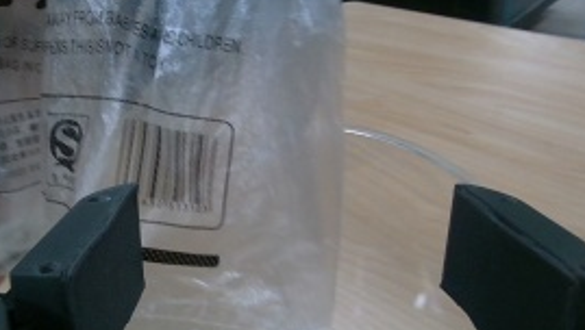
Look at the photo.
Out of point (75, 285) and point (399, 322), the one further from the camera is point (399, 322).
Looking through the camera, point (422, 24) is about 59.2cm away.
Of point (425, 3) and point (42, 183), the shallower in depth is point (42, 183).
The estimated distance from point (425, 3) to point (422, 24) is 94.7cm.
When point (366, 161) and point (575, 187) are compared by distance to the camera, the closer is point (575, 187).
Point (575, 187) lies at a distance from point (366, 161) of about 15.4cm.
